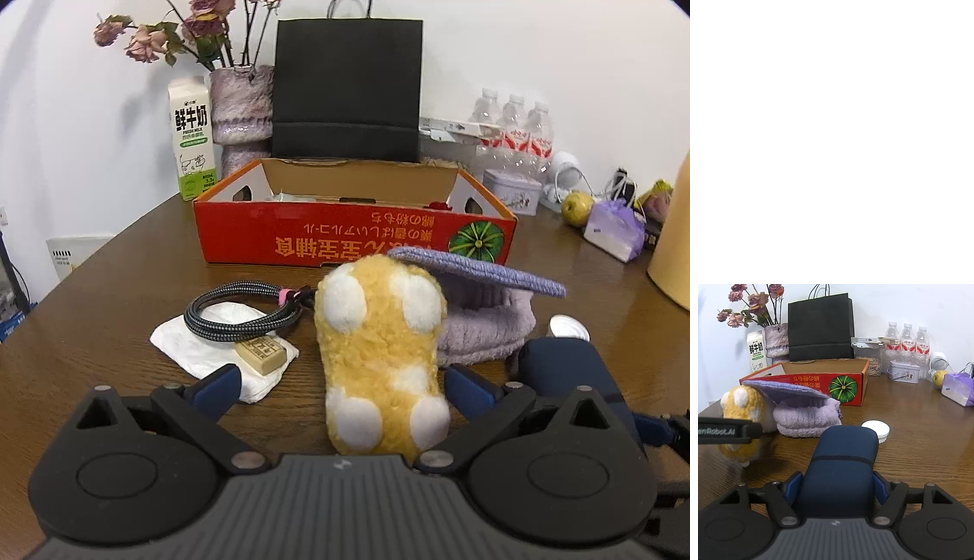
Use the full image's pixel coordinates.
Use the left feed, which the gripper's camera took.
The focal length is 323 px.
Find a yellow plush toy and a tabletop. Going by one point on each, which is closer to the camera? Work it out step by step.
Yellow plush toy: at (379, 358), depth ≈ 12.8 cm
Tabletop: at (108, 267), depth ≈ 33.4 cm
Comparison: 12.8 < 33.4
Answer: yellow plush toy
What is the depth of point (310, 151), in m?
0.540
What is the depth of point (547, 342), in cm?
19.6
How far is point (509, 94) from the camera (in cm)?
52.7
